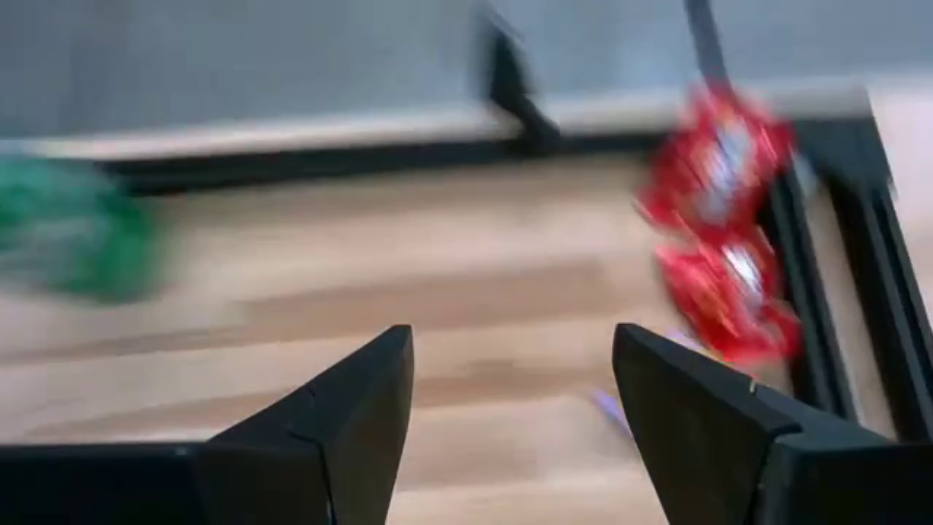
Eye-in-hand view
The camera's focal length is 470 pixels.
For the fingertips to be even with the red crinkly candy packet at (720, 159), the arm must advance 0.189 m.
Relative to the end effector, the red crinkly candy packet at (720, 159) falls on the right.
